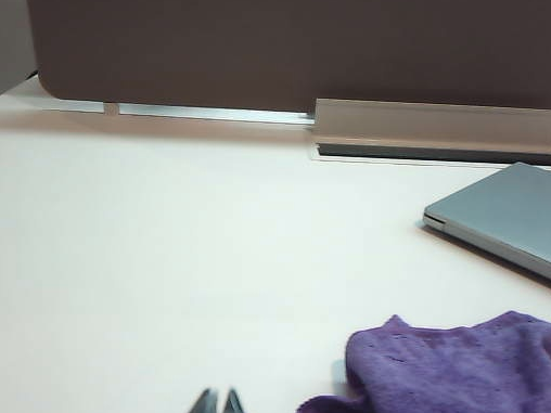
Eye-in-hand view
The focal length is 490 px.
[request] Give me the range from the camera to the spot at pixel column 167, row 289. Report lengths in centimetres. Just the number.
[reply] 39.6
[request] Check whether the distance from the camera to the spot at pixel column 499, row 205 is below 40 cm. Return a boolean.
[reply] false
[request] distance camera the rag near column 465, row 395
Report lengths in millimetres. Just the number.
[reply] 272
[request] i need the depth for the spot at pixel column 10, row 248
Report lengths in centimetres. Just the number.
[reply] 43.6
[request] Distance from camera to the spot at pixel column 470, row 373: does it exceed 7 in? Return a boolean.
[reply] true
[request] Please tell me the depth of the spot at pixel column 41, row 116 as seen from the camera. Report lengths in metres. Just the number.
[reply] 0.792
